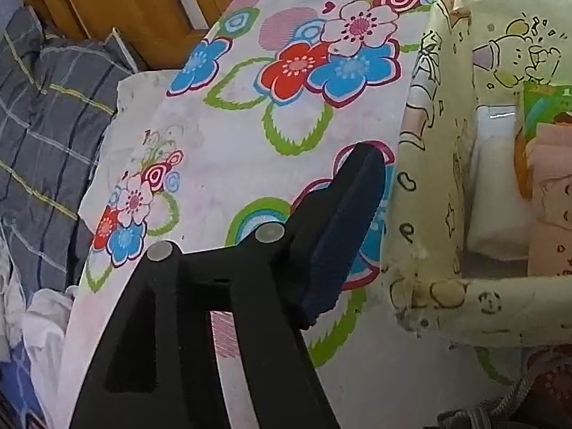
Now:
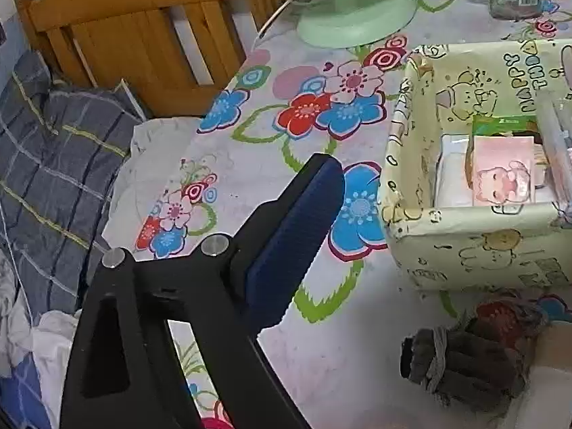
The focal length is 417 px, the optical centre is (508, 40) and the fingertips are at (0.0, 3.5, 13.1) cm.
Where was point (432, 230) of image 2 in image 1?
[483, 322]
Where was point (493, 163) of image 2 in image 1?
[565, 167]
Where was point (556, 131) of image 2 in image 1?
out of view
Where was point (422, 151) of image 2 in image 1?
[454, 143]
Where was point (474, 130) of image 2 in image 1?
[526, 105]
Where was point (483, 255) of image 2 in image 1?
[554, 330]
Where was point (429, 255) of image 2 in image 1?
[471, 336]
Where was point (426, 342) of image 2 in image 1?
out of view
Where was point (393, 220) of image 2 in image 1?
[413, 306]
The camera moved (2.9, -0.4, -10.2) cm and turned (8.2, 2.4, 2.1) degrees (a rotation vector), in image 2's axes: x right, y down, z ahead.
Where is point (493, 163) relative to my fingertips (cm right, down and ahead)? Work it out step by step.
Match in image 1: (565, 167)
Lens distortion: small
Without the rotation = (565, 167) rotated by (-8.2, -2.4, -2.1) degrees = (556, 233)
Shift in y = 233 - 163 = 70 px
Pixels from centre = 233 - 40 = 193 px
Depth = (focal length * move down - pixels from centre * move ahead) / shift = (417 * (-0.4) - 193 * (-10.2)) / 70 = (-166.8 - (-1968.6)) / 70 = 1801.8 / 70 = 25.7 cm
Right of the camera ≈ -1.0 cm
Down from the camera ≈ 7.8 cm
Offset = (right, down, depth) - fingertips = (-1.0, 7.8, 25.7) - (0.0, 3.5, 13.1) = (-1.0, 4.3, 12.6) cm
Between the fingers? no
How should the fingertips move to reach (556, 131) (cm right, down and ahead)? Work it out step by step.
Match in image 1: out of view, so can't triangulate
Depth by eye ≈ 27.1 cm
Right of the camera = (x - centre x) * depth / focal length = (556 - 508) * 27.1 / 417 = 3.1 cm
Down from the camera = (y - centre y) * depth / focal length = (131 - 40) * 27.1 / 417 = 5.9 cm
Offset = (right, down, depth) - fingertips = (3.1, 5.9, 27.1) - (0.0, 3.5, 13.1) = (3.1, 2.4, 14.0) cm
Between the fingers? no
